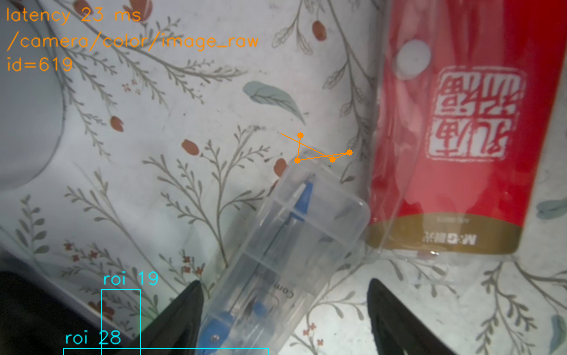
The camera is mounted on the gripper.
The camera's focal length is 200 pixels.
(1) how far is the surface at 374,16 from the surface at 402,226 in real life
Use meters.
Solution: 0.091 meters
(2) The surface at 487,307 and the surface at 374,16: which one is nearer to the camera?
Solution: the surface at 374,16
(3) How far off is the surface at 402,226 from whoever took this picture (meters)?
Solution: 0.096 meters
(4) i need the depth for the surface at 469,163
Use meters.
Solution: 0.089 meters
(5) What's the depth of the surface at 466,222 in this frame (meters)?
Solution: 0.095 meters
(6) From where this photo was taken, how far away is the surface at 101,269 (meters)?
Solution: 0.109 meters
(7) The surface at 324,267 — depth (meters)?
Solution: 0.108 meters
